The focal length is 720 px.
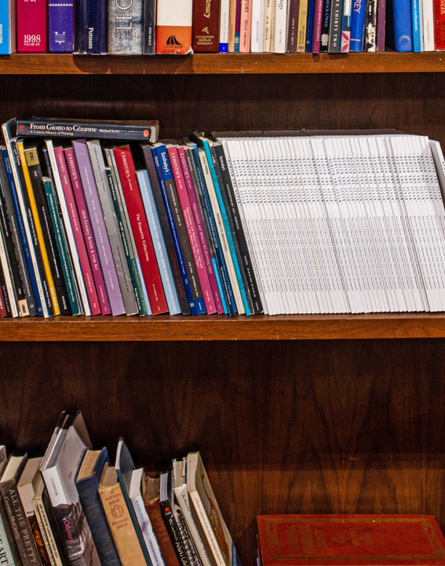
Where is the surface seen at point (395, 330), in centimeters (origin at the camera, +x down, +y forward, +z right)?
(8, 119, 29)

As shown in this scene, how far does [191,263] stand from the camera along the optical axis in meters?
1.22

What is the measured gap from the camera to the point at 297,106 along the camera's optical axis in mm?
1387

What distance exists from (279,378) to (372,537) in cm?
35

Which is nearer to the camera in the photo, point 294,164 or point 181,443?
point 294,164

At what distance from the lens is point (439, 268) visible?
121 centimetres

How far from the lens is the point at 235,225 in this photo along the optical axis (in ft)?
3.94

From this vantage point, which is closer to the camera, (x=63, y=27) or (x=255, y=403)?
(x=63, y=27)

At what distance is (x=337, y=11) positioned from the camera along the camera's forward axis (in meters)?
1.12

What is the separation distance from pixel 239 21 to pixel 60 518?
87 cm

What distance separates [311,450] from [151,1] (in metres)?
0.93

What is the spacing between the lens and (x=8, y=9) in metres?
1.14

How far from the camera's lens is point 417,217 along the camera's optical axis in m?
1.20

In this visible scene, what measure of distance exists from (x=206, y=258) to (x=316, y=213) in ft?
0.66

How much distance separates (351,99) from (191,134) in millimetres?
323

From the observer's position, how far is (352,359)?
1.47m

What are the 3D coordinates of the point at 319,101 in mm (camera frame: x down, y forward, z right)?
(-357, 1382, 190)

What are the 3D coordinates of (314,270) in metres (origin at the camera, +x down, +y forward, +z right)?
(-0.02, 1.21, 0.16)

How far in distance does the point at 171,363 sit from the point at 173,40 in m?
0.65

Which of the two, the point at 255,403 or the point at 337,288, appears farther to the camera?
the point at 255,403

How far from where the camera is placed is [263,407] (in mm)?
1487
